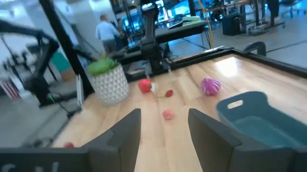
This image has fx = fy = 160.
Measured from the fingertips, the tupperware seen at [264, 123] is 11.4 in away.
